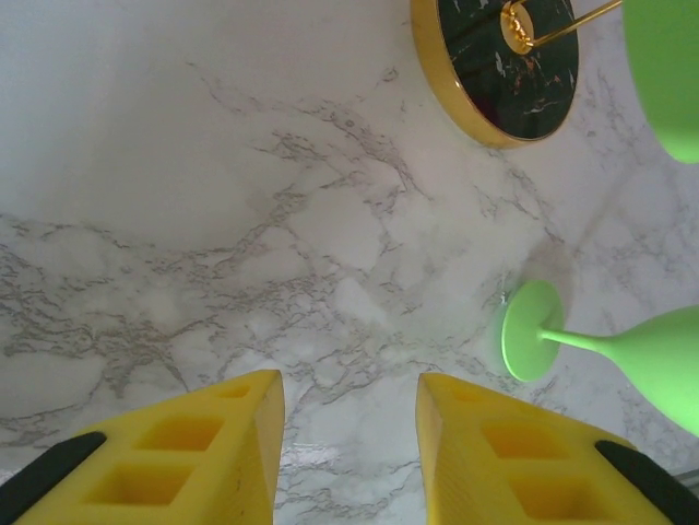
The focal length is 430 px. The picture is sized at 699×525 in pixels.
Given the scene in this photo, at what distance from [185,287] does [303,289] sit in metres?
0.06

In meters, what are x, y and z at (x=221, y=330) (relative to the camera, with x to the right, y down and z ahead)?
(-0.059, 0.033, 0.198)

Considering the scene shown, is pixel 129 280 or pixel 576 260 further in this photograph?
pixel 576 260

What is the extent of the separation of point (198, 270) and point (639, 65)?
7.02 inches

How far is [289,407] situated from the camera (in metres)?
0.22

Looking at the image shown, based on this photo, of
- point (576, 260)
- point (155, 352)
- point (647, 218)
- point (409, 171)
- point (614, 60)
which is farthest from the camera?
point (647, 218)

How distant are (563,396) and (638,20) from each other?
30.7 centimetres

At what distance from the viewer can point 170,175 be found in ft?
0.61

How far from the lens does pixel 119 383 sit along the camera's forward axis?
0.576 ft

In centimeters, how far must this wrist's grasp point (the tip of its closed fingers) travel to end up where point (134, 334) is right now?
12.3

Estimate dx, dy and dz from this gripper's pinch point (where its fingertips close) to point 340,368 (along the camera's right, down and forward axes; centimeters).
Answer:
(-0.5, 2.9, 13.8)

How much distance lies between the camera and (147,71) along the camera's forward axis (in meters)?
0.18

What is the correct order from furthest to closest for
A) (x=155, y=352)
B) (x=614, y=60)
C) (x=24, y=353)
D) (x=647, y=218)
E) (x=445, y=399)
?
1. (x=647, y=218)
2. (x=614, y=60)
3. (x=155, y=352)
4. (x=24, y=353)
5. (x=445, y=399)

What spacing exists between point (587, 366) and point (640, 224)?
16.4 centimetres

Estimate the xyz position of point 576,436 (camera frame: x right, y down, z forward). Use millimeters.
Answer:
(35, 27, 64)

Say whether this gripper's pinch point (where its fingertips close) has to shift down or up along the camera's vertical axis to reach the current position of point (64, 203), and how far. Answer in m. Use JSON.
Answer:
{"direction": "up", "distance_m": 0.052}

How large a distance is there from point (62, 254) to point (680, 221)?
22.84 inches

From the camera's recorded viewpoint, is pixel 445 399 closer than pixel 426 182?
Yes

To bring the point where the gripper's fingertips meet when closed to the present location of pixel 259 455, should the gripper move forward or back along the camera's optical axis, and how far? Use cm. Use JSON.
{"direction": "back", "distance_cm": 2.1}

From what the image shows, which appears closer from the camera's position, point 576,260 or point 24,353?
point 24,353

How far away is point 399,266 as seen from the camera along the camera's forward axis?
25.6 cm

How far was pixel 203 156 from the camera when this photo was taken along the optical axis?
194 mm

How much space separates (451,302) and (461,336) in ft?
0.08

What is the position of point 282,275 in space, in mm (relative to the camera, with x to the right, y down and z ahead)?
(-33, 7, 215)

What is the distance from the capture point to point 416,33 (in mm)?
260

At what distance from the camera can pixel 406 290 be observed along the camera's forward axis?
259 millimetres

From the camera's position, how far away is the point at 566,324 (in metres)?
0.35
